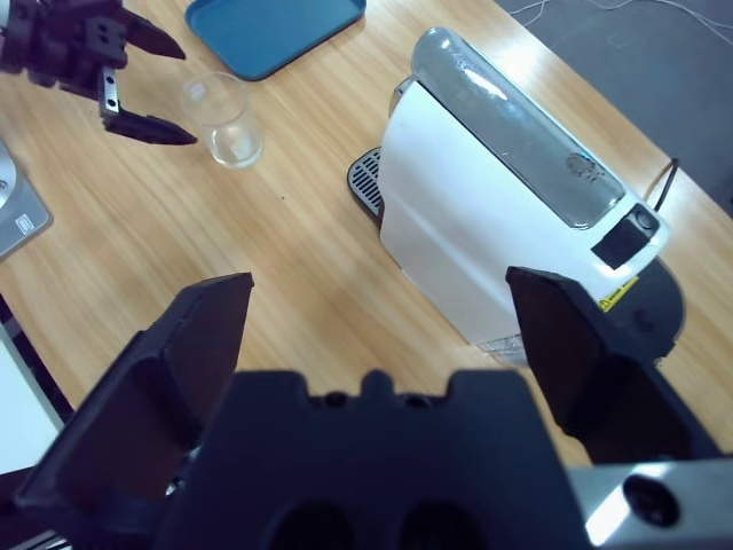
distance the cup at <220, 118> to the coffee machine at <515, 219>: 16.4 inches
distance the point at <213, 171> to the point at <593, 128>: 21.2 inches
distance the point at <377, 136> to the point at <576, 244>: 13.3 inches
distance the point at <385, 316> to the point at <360, 18>: 17.9 inches
the cup at <220, 118> depth from viewpoint: 17.7 inches
